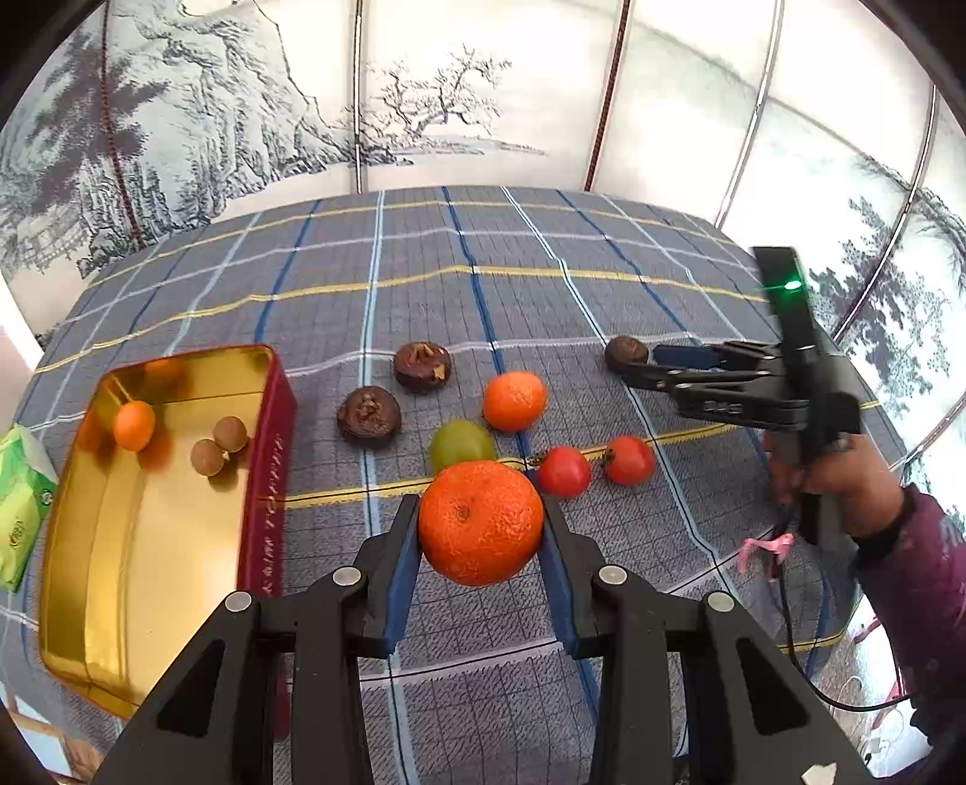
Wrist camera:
Would it be accurate to say the big orange mandarin @ [480, 522] is farther from the camera than the green fruit @ [461, 442]? no
Is the sign of range_to(the big orange mandarin @ [480, 522]) minus range_to(the green fruit @ [461, 442]) negative or positive? negative
